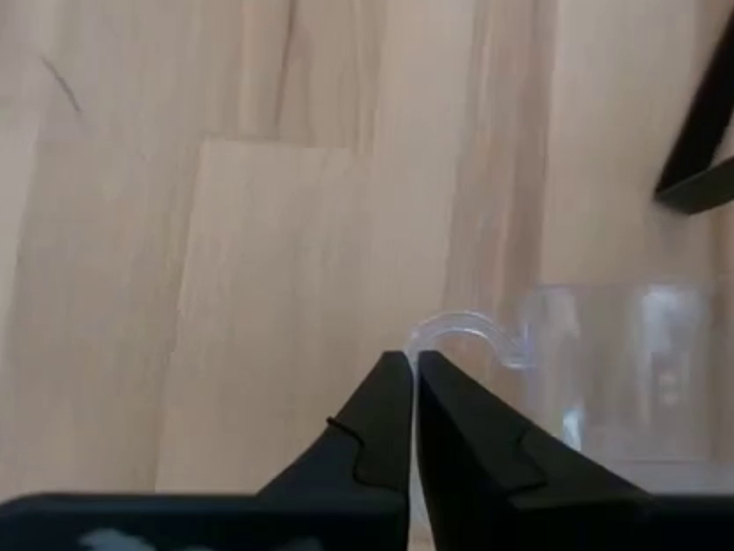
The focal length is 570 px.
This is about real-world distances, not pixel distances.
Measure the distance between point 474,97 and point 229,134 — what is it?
6.7 cm

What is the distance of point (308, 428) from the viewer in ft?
0.47

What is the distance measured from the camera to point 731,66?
152 mm

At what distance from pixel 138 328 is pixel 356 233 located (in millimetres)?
63

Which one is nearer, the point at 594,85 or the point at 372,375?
the point at 372,375

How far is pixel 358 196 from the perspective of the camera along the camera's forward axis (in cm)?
15.1

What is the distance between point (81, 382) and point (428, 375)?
0.337 feet

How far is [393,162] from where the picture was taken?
0.15m

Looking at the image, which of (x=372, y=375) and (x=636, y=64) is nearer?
(x=372, y=375)

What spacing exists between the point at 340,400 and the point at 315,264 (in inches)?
1.40

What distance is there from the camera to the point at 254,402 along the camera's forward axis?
146 millimetres

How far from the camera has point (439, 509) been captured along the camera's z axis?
84 mm

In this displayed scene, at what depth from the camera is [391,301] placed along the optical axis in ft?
0.48

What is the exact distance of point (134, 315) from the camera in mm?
149

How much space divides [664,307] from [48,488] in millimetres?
165

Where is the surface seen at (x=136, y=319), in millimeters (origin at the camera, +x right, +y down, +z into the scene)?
(-61, 12, 149)

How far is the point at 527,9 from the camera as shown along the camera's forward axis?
0.15 metres

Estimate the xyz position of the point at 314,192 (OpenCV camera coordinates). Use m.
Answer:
(-0.014, -0.022, 0.152)

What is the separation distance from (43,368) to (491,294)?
0.12 metres

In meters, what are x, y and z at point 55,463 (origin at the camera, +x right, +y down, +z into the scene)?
(-0.081, 0.049, 0.146)

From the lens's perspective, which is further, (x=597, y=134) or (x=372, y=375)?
(x=597, y=134)
